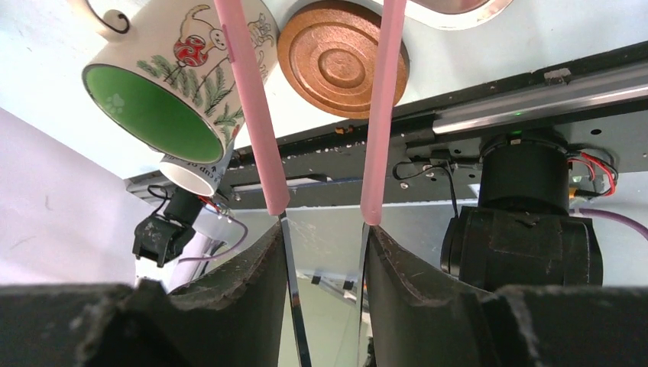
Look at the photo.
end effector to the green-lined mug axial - 8.9 cm.
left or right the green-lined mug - Left.
